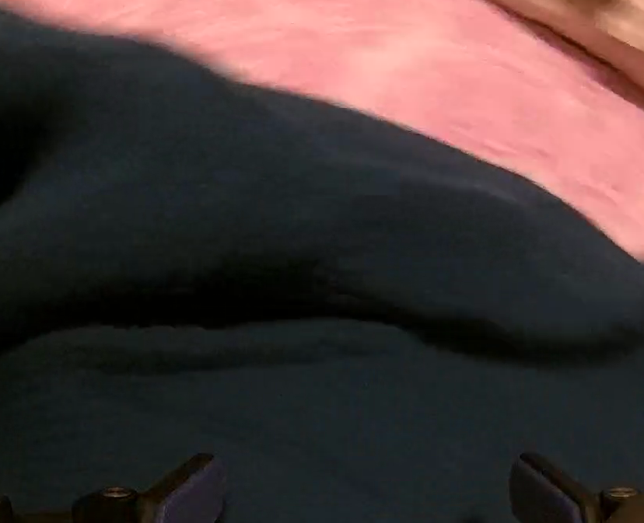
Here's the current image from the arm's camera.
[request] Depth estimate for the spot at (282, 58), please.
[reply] Around 13.8in
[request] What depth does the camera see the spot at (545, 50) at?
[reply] Around 16.2in
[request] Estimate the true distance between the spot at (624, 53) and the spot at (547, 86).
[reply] Around 3.5in
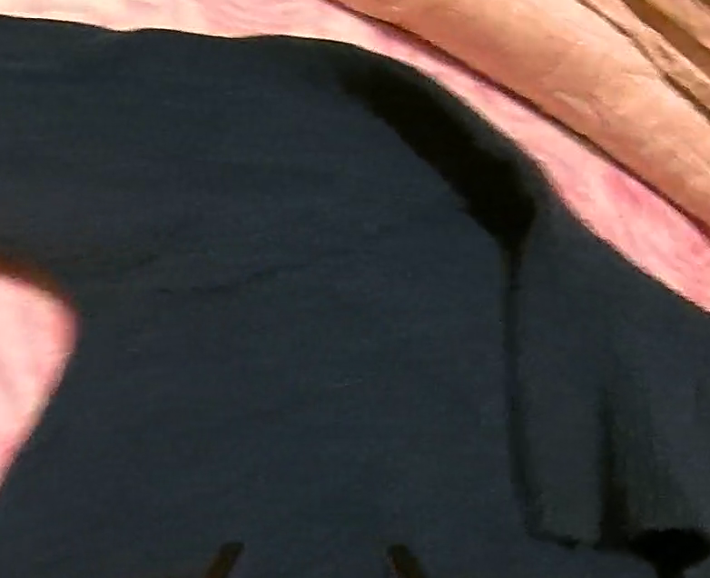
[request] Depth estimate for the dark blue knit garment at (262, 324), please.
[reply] Around 9.7in
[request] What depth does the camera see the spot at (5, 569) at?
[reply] Around 6.5in
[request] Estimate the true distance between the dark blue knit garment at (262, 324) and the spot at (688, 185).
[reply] Around 12.3in
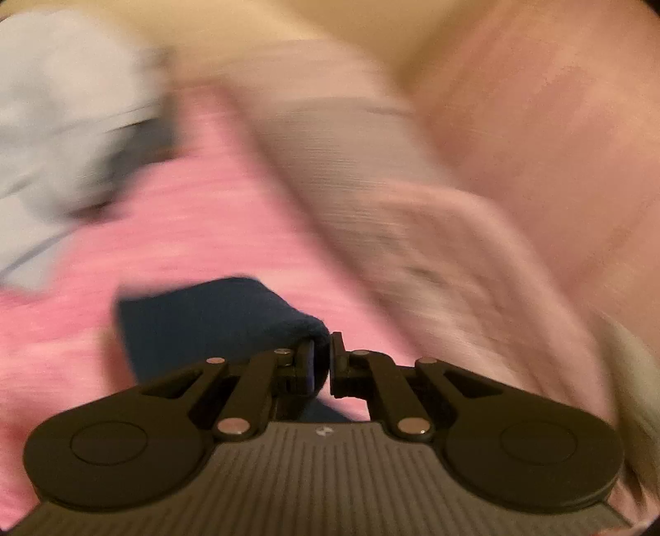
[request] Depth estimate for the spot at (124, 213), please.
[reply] Around 10.2in
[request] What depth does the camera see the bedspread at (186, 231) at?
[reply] Around 11.8in
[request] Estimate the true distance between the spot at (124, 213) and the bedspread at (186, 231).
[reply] Around 2.8in
